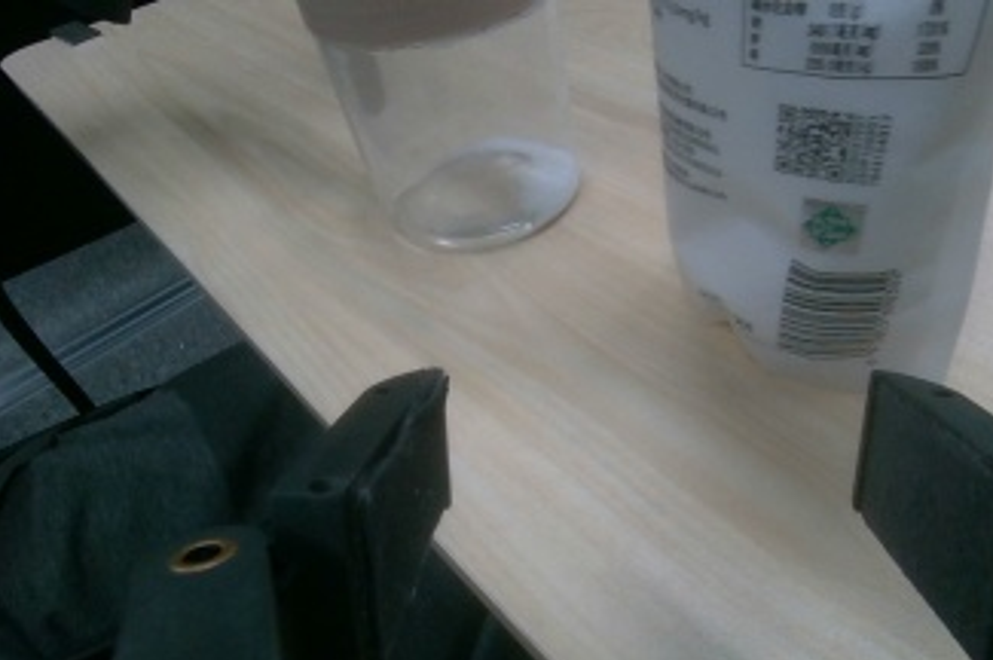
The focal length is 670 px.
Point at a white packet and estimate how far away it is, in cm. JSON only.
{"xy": [832, 99], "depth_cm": 12.4}
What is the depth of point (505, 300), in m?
0.226
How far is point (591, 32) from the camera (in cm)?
37.0
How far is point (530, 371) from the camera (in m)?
0.202
